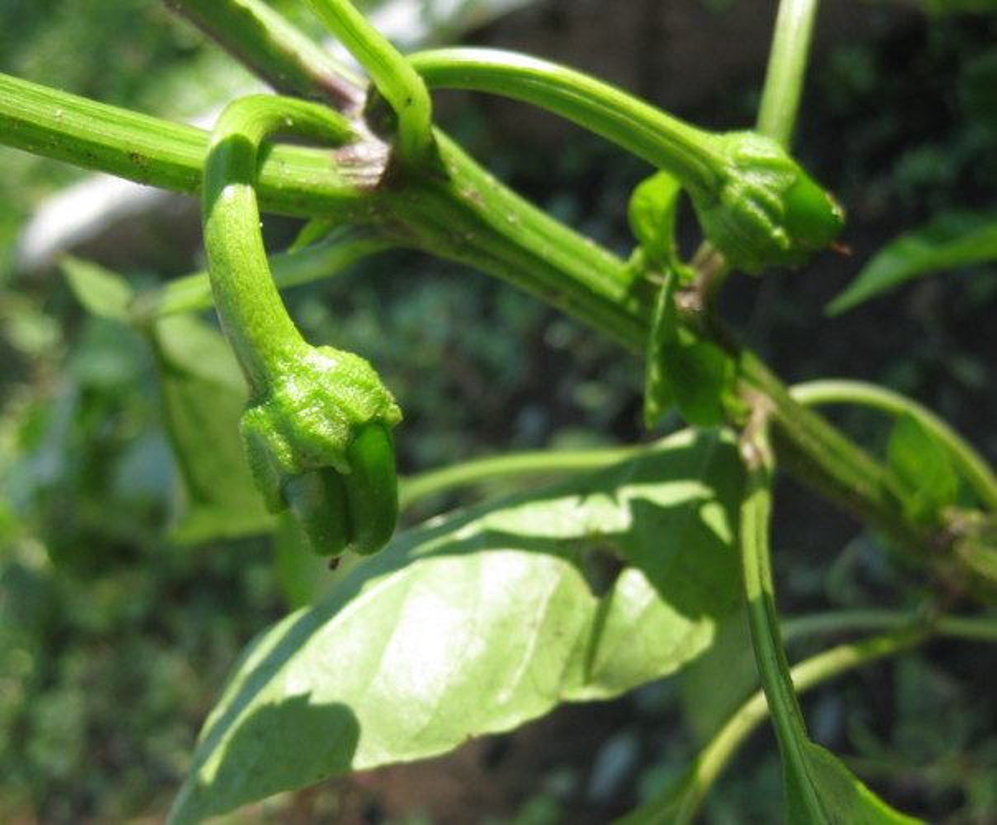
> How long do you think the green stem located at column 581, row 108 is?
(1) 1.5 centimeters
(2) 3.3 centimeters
2
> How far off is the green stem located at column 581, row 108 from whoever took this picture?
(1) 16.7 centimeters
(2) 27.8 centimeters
1
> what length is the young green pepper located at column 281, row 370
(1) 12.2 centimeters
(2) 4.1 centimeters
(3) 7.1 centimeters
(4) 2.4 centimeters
2
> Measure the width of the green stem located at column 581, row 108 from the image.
0.4 centimeters
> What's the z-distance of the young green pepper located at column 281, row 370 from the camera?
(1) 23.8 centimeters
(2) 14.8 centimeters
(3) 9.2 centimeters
2
